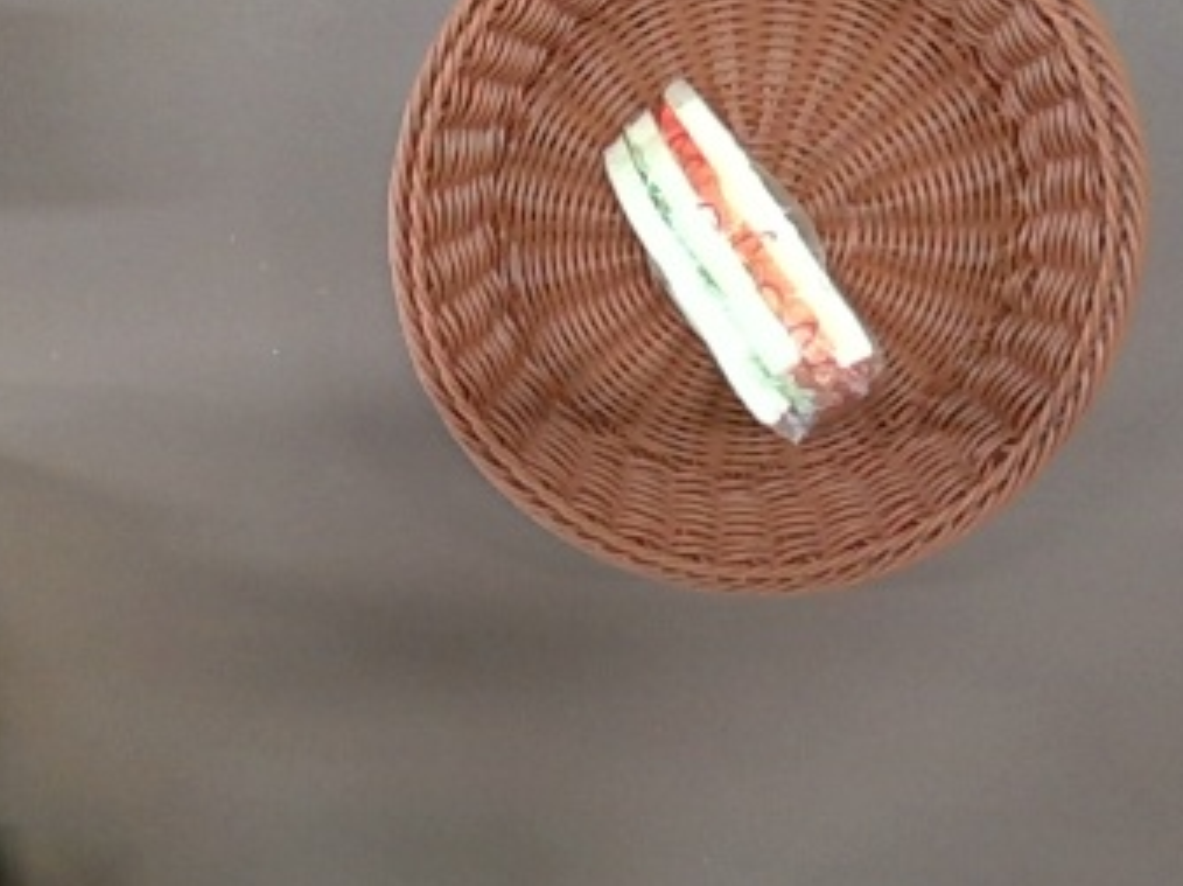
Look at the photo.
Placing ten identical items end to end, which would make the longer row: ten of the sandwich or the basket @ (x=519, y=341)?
The basket.

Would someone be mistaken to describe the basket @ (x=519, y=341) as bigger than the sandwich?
No.

